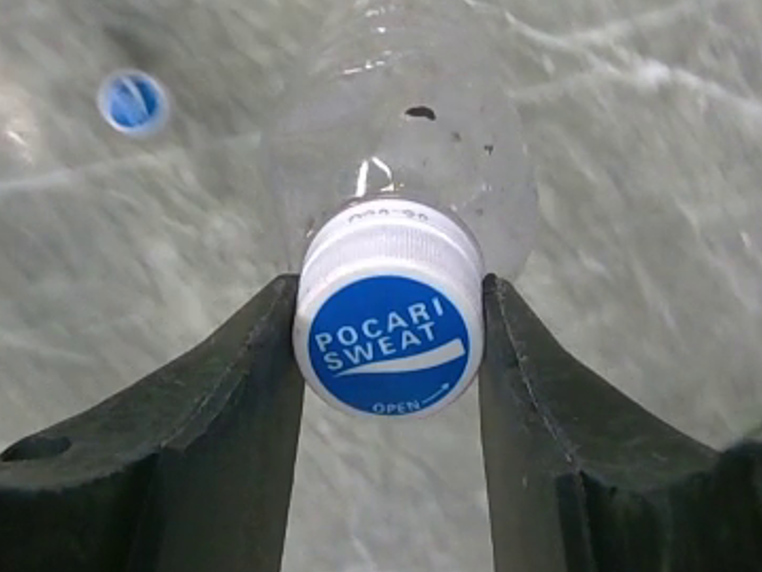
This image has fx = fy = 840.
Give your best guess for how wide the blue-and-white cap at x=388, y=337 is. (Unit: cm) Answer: 2.8 centimeters.
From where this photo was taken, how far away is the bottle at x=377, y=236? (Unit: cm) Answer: 13.0 centimeters.
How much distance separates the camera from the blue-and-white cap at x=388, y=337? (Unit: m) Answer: 0.127 meters.
